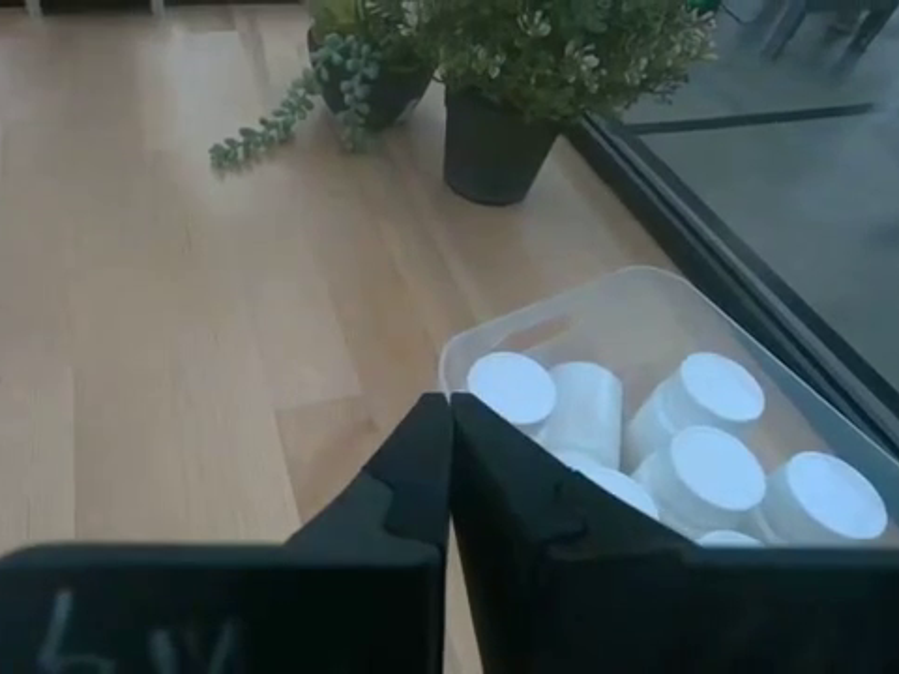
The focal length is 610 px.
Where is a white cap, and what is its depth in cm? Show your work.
Position in the image: (510, 382)
Edges: (480, 359), (549, 413)
Size in pixels = √((549 − 480)² + (413 − 359)²) = 88 px
True size ≈ 3.5 cm
Distance = focal length × true size / size in pixels = 610 × 3.5 / 88 = 24.3 cm
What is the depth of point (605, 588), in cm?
4.8
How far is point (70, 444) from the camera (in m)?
0.28
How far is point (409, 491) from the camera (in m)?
0.07
